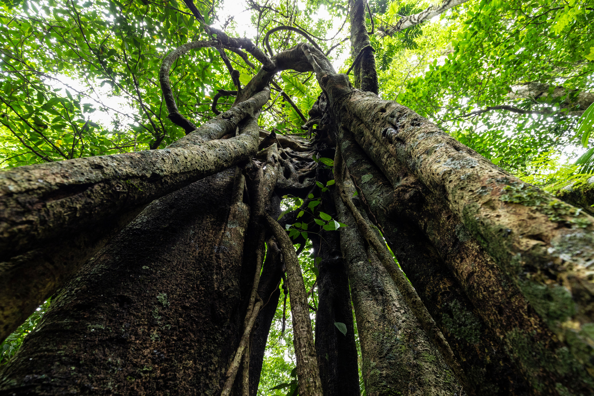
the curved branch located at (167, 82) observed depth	2.96 meters
